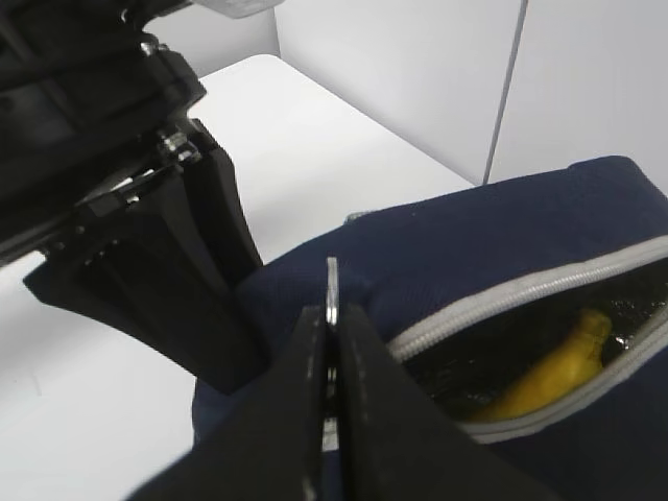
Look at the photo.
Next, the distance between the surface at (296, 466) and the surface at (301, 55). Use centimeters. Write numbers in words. Seventy-three centimetres
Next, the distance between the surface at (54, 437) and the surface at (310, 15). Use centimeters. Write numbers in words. Fifty-five centimetres
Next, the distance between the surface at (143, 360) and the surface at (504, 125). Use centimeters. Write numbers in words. Thirty-eight centimetres
